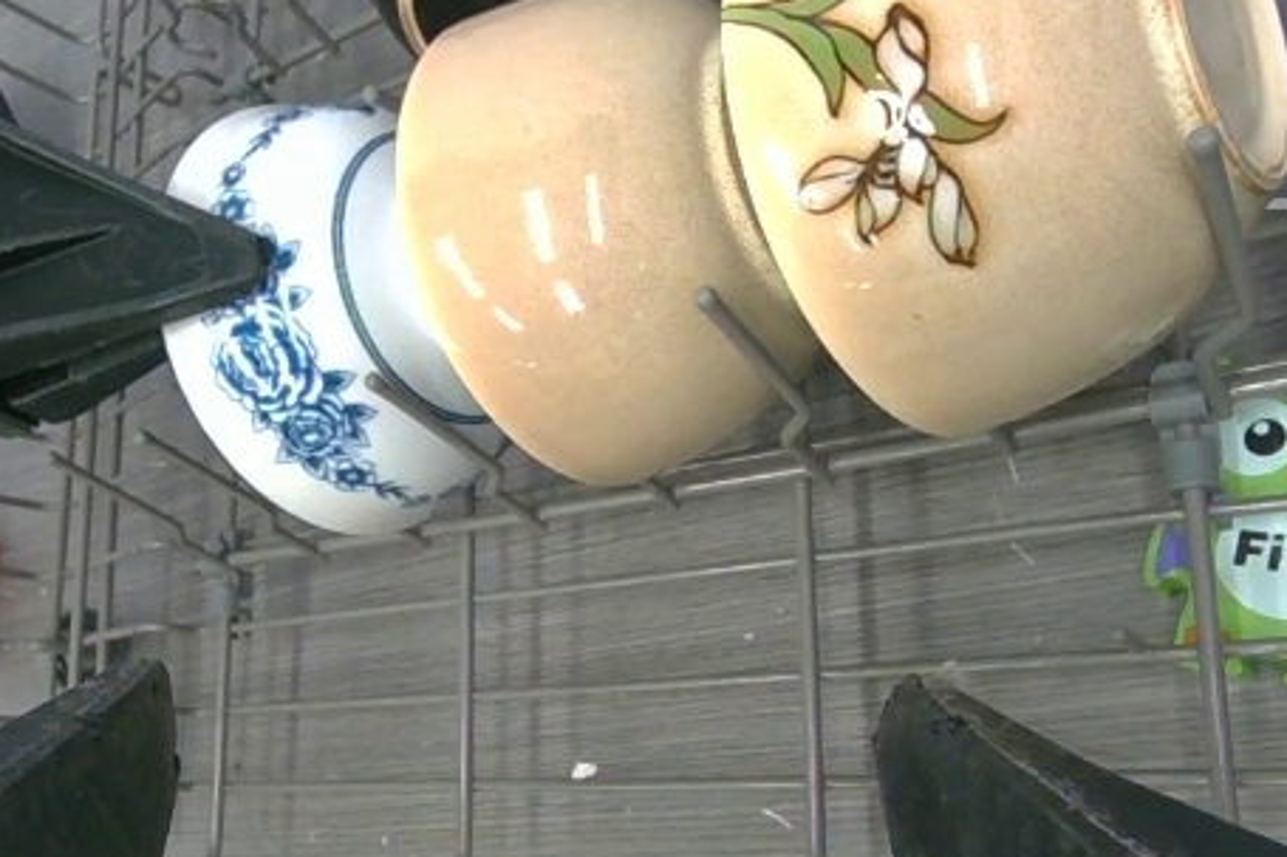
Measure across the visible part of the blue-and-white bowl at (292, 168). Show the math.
Physical size: about 11.4 cm
Edge pixels: (241, 111), (379, 533)
Apparent size = sqrt((379 - 241)^2 + (533 - 111)^2) = 444 px
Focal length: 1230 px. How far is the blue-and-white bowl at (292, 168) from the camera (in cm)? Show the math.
Distance = focal length * physical size / apparent size = 1230 * 11.4 / 444 = 31.6 cm
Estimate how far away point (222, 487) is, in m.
0.491
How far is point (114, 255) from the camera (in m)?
0.284
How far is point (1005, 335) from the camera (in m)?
0.208
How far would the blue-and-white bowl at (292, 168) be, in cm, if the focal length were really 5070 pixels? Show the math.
Distance = focal length * physical size / apparent size = 5070 * 11.4 / 444 = 130.2 cm
